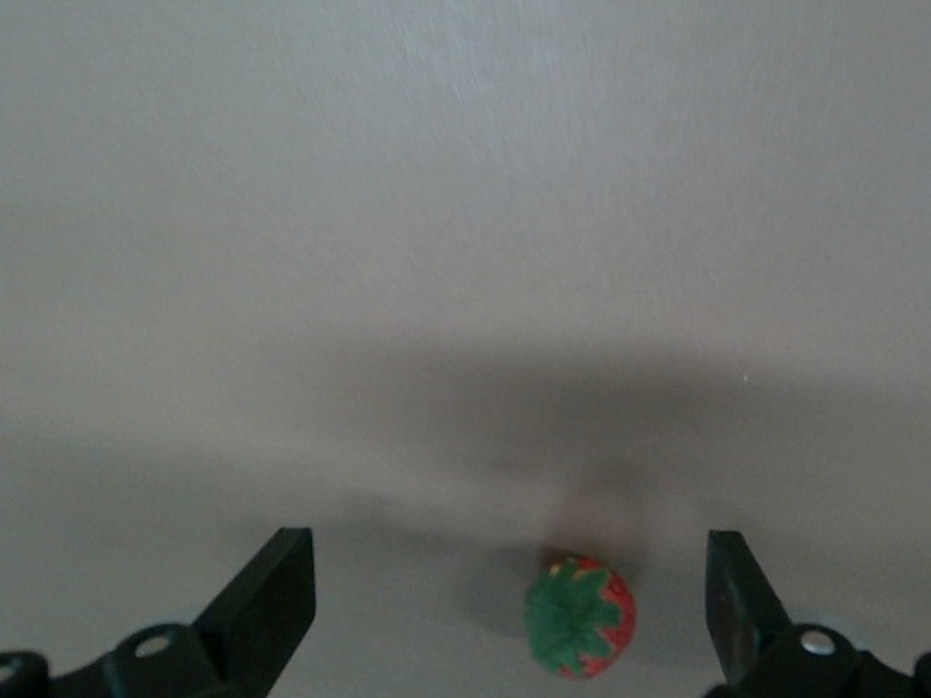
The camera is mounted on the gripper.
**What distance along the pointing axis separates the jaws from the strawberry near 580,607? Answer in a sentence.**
The gripper's remaining advance to be level with the strawberry near 580,607 is 1.1 cm.

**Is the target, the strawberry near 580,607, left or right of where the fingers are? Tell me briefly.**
The strawberry near 580,607 lies to the gripper's right.

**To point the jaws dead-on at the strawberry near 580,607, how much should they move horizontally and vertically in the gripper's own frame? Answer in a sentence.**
It's 1.7 cm to the right and 2.3 cm down in the gripper's frame.

